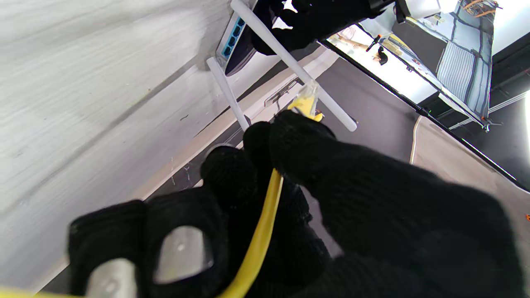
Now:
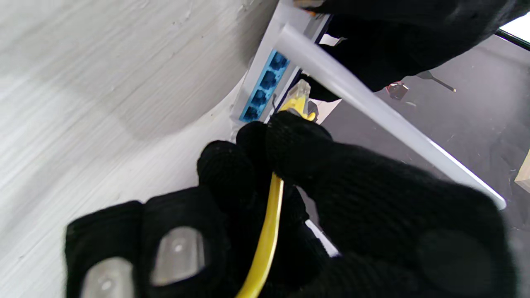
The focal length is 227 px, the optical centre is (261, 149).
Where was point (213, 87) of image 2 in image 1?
[156, 58]
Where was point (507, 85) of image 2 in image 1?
[391, 124]
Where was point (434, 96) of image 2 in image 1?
[343, 125]
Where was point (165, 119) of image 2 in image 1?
[99, 71]
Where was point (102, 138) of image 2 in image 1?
[22, 60]
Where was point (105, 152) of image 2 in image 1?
[20, 79]
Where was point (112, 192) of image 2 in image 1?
[13, 143]
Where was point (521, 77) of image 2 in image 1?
[399, 119]
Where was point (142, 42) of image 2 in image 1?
out of view
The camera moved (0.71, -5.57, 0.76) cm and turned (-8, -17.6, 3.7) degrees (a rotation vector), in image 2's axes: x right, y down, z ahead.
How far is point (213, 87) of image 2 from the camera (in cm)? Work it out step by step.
Same point in image 1: (156, 58)
Lens distortion: small
Corrected for the turn = (156, 58) rotated by (8, 17.6, -3.7) degrees = (222, 34)
Disparity in y = 34 - 87 = -53 px
Pixels from centre = 34 - 149 = -115 px
Depth = (focal length * move down - pixels from centre * move ahead) / disparity = (227 * (-5.57) - (-115) * 0.76) / (-53) = (-1264.39 - (-87.4)) / (-53) = -1176.99 / (-53) = 22.2 cm
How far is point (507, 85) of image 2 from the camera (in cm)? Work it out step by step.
Same point in image 1: (391, 124)
Lens distortion: too large to triangulate
Estimated depth ≈ 63.5 cm
